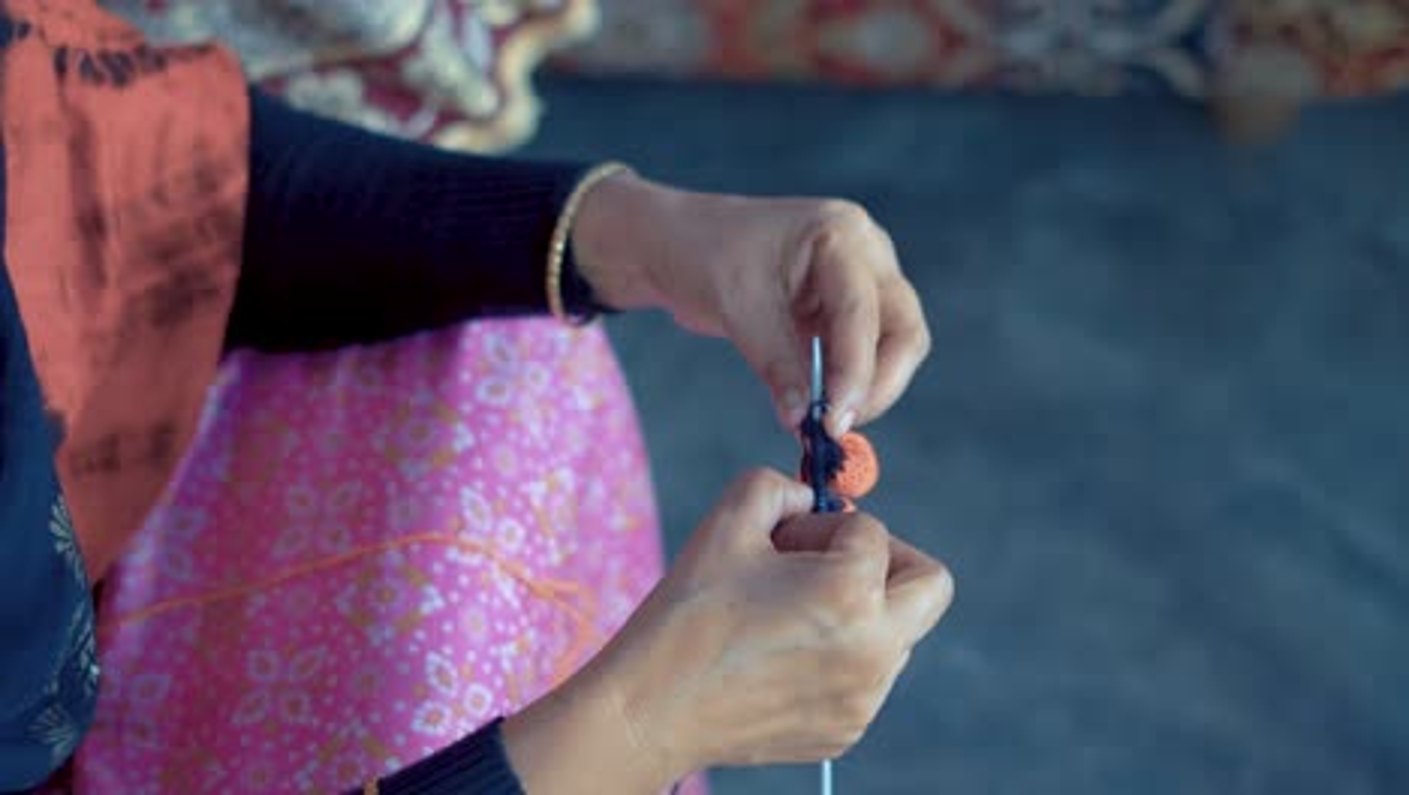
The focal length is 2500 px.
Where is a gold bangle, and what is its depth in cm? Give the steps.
Pixel: (564, 239)
Opposite edges: (552, 311), (591, 170)
Apparent size = √((591 − 552)² + (311 − 170)²) = 146 px
Actual size ≈ 6.3 cm
Depth = focal length × actual size / apparent size = 2500 × 6.3 / 146 = 107.9 cm
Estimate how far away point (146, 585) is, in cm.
107.7
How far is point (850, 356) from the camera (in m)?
0.982
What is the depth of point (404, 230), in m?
1.086
